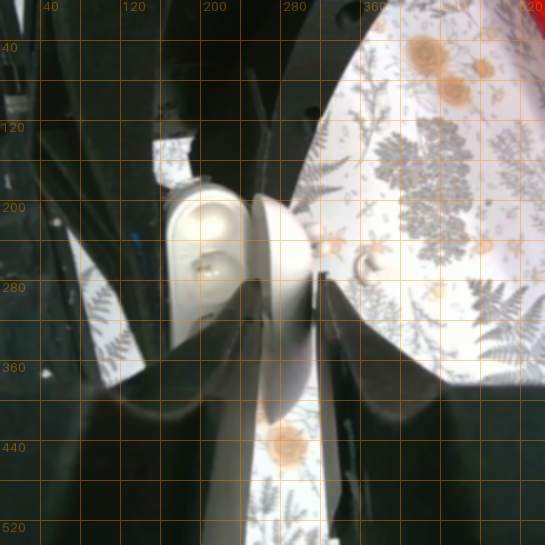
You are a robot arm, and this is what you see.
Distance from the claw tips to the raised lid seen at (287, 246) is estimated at 20 mm.
